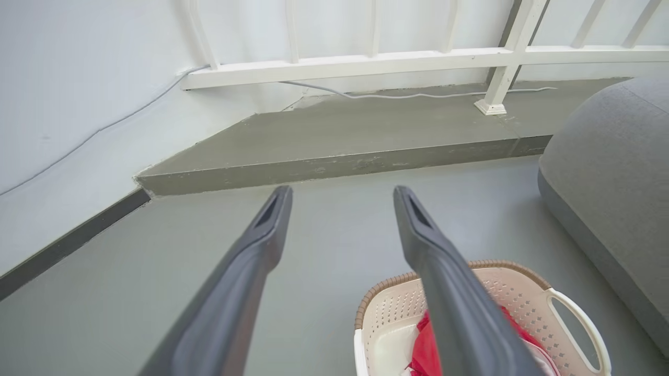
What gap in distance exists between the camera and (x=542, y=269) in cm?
49.5

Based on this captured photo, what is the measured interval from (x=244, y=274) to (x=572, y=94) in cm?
122.5

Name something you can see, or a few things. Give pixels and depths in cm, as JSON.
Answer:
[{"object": "white wall", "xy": [68, 105], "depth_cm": 44.8}, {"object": "basket", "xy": [522, 297], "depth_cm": 37.1}, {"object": "white railing", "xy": [418, 60], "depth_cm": 63.1}]

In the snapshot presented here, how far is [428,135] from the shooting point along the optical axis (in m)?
0.70

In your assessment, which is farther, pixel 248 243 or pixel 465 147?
pixel 465 147

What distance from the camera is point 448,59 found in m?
0.64

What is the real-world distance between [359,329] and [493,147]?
626 mm

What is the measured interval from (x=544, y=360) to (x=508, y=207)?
361 mm

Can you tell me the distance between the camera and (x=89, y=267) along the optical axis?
527 millimetres

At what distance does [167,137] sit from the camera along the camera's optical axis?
628 mm

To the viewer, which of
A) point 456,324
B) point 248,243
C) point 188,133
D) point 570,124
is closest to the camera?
point 456,324

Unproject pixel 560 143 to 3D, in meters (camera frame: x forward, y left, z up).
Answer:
(0.495, -0.456, 0.070)

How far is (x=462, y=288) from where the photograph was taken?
0.06m

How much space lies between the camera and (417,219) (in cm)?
8.4

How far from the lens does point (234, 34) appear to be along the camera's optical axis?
646 millimetres

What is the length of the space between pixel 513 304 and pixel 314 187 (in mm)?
475

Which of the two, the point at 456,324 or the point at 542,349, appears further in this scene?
the point at 542,349

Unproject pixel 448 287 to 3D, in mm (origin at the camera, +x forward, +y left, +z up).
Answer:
(63, -29, -27)
